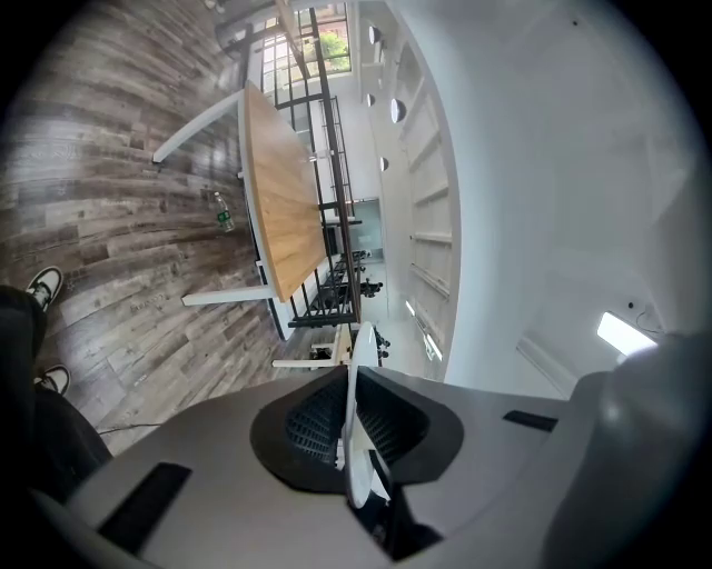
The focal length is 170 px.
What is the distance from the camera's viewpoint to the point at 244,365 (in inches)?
46.39

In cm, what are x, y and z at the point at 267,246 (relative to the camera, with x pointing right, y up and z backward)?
(-31.2, 13.8, -55.9)

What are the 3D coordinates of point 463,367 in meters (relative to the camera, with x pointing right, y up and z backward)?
(1.479, -1.128, -1.901)

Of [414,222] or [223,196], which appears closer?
[223,196]

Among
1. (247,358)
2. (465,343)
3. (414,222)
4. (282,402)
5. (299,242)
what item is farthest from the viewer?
(414,222)

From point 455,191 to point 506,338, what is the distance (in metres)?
1.953

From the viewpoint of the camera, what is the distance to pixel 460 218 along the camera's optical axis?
1424 millimetres

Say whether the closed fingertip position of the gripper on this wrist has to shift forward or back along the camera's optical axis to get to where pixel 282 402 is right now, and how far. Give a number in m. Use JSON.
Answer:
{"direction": "back", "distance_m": 0.049}

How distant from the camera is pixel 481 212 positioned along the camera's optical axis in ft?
4.399

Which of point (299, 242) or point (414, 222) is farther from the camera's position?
point (414, 222)

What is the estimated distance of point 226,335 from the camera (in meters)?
1.047

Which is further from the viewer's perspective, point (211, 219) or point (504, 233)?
point (504, 233)

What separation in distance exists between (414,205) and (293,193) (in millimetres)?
5634

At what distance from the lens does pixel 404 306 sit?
664.1cm

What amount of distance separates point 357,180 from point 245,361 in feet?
19.960

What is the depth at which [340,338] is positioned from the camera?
190.5 centimetres

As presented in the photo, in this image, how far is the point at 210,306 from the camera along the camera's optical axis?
0.936 m

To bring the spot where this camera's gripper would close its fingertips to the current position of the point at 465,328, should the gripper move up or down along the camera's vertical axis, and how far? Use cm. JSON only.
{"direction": "down", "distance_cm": 46.3}

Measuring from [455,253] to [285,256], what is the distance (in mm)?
1683

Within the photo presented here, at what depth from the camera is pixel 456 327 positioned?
5.647ft

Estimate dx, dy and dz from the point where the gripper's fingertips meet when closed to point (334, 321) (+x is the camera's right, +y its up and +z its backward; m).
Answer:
(-0.229, -0.366, -1.730)

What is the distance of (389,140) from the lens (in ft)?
14.953

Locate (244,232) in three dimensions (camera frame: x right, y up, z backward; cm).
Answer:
(-98.3, 46.3, -131.4)

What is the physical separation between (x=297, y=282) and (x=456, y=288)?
5.412 ft

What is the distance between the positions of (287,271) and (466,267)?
1.652 m

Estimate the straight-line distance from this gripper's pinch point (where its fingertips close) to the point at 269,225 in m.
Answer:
0.628

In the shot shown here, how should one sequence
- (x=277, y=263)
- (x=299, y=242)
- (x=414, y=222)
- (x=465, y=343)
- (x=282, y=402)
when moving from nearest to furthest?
(x=282, y=402) < (x=277, y=263) < (x=299, y=242) < (x=465, y=343) < (x=414, y=222)
